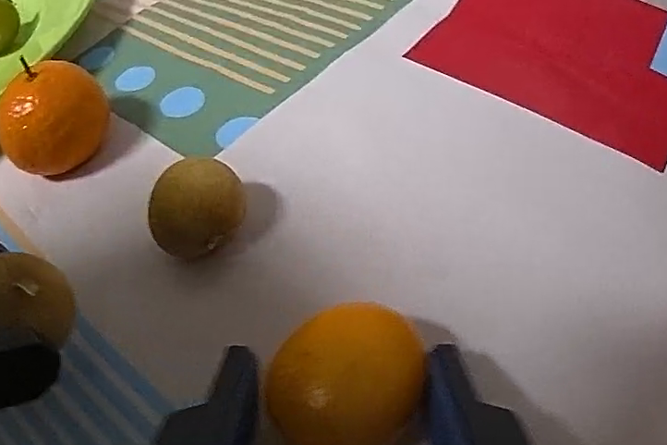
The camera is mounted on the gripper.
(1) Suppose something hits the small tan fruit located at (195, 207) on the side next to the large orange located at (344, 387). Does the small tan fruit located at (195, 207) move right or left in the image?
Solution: left
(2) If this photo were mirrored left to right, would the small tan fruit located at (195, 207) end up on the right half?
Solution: yes
